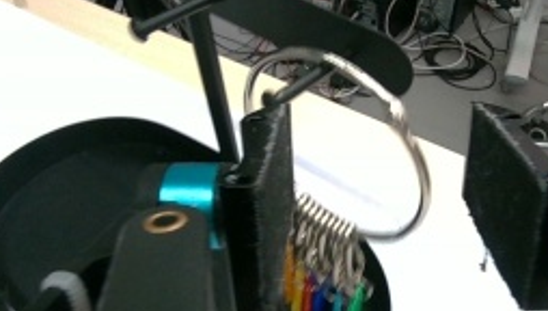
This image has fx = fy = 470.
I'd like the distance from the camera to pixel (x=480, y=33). 1.626 metres
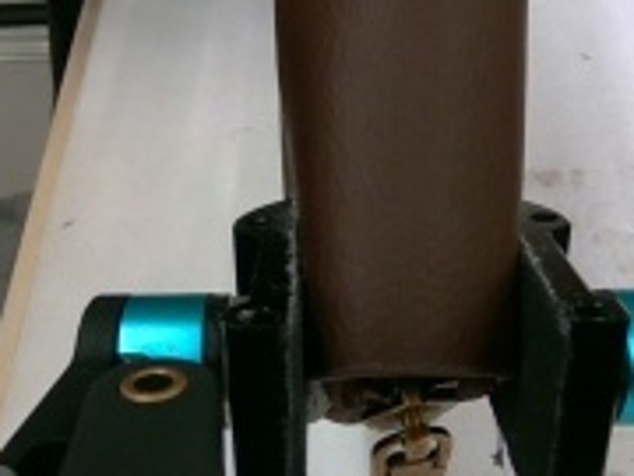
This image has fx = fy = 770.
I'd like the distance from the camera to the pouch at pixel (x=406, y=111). 0.095 metres
